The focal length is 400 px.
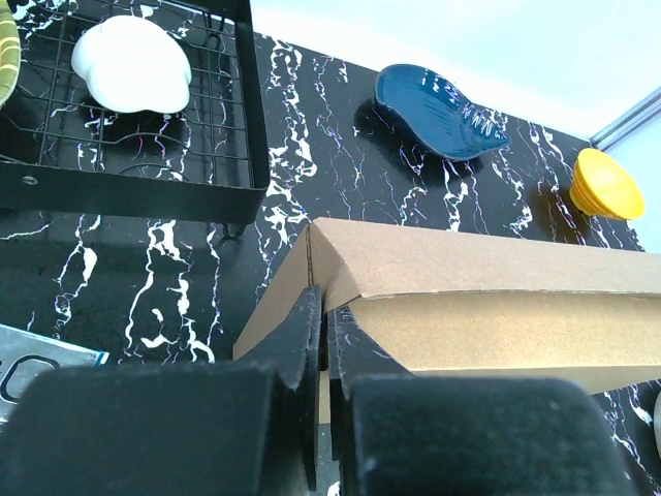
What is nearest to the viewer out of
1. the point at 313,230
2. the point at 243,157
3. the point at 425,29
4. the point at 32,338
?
the point at 313,230

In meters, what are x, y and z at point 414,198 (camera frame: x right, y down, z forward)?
(0.097, -0.062, 0.473)

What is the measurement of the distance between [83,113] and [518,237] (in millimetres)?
501

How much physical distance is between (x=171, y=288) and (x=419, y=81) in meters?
0.432

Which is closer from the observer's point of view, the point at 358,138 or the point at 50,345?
the point at 50,345

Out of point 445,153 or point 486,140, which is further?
point 486,140

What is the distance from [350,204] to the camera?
16.87 inches

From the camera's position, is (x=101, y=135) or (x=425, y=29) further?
(x=425, y=29)

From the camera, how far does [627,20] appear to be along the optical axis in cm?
56.8

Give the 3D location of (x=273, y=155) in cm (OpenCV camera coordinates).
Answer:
(-6.1, -10.0, 41.7)

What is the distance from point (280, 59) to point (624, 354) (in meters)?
0.464

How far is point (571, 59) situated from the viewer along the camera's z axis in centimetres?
61.8

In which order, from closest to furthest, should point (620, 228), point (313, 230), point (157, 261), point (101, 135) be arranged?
point (313, 230) → point (157, 261) → point (101, 135) → point (620, 228)

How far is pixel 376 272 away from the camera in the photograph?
0.132 m

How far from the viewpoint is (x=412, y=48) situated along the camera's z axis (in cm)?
57.3

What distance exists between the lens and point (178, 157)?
371 millimetres

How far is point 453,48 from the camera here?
58.0 cm

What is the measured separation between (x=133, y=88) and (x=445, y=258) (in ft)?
1.011

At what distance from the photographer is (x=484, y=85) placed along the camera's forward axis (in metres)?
0.644

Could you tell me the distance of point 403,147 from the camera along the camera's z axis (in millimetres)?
510

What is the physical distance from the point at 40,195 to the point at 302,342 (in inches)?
10.13

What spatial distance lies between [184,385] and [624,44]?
798 millimetres

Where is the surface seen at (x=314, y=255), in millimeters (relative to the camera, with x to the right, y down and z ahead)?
(-7, 2, 157)
